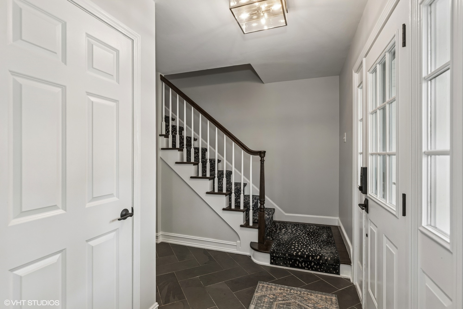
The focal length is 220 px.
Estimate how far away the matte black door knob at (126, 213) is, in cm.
132.1
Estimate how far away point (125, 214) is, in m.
1.289
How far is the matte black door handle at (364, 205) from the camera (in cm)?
166.0
